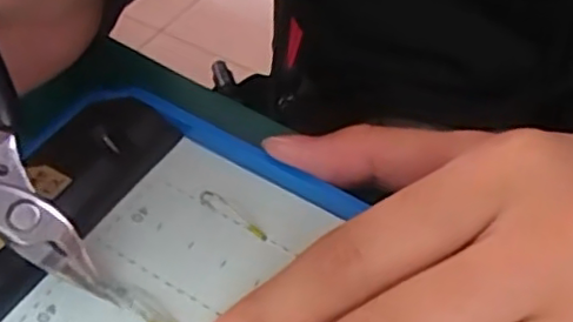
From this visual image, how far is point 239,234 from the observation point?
0.601 feet

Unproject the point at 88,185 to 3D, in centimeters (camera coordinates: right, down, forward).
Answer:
(-5.0, 0.6, 19.2)

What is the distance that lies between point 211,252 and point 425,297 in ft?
0.214

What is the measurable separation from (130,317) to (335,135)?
0.066m

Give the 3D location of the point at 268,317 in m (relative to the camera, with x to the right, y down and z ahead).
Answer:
(-0.003, 0.033, 0.152)

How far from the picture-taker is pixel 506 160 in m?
0.139

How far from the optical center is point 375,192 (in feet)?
0.597

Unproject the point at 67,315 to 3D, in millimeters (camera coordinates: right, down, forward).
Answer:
(-49, 35, 173)

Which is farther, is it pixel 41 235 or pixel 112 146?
pixel 112 146

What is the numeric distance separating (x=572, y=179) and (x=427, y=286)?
0.036m

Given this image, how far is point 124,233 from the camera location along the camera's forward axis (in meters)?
0.186

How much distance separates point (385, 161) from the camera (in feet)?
0.602

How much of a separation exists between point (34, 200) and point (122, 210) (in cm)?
3.2

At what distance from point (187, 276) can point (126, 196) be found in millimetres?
30

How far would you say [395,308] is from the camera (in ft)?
0.443

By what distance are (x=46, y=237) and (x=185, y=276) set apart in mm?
34

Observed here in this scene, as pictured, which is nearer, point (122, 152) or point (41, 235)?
point (41, 235)

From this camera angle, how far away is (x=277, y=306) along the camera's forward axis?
152 millimetres

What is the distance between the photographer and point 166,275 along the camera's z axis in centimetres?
17.8

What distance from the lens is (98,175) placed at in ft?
0.635
